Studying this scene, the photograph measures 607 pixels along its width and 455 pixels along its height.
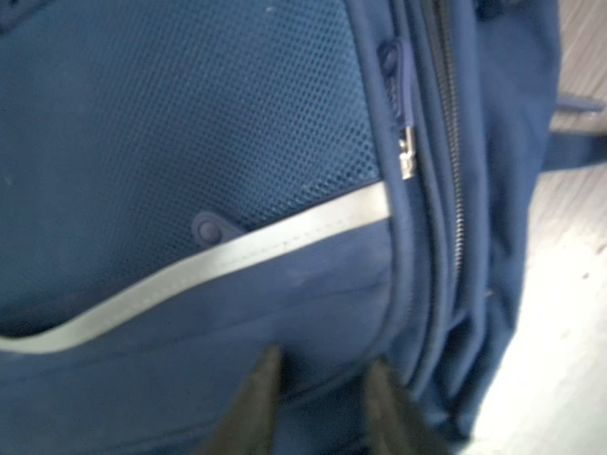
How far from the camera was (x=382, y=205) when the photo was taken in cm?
7.7

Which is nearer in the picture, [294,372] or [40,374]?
[294,372]

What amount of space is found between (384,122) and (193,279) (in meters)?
0.082

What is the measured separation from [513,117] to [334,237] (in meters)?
0.086

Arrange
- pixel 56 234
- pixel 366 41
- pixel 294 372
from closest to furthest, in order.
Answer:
pixel 366 41 → pixel 294 372 → pixel 56 234

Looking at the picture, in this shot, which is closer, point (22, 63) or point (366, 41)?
point (366, 41)

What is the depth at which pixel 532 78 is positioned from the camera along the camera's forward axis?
0.322ft

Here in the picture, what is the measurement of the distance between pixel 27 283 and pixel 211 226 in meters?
0.097

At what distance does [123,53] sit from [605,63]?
0.650 ft

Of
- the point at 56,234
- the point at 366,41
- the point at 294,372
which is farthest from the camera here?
the point at 56,234

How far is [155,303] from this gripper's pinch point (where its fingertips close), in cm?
6.4

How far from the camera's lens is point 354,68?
0.075 meters

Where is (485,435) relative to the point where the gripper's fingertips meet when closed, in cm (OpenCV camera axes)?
(8.3, 4.6, 2.5)

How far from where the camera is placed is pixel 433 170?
0.269 ft

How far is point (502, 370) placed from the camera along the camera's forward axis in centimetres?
11.8

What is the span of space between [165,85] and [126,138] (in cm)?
2.5

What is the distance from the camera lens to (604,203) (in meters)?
0.103

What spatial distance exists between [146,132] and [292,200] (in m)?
0.062

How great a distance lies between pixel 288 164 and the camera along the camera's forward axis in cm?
8.4

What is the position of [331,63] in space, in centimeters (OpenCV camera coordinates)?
(0.9, -4.7, 7.7)

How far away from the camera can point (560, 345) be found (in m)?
0.111

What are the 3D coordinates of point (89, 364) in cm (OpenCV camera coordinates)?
(-8.8, 5.3, 11.3)

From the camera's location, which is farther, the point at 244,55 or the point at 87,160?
the point at 87,160

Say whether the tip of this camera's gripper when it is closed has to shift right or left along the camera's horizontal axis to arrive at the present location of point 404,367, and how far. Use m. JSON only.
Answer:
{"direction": "right", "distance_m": 0.033}

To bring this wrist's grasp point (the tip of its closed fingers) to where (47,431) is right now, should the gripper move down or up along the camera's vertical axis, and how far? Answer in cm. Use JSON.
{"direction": "down", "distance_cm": 3.7}

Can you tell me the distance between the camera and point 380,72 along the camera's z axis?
2.95 inches

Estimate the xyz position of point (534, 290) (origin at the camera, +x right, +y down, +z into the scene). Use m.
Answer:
(0.107, 0.027, 0.113)
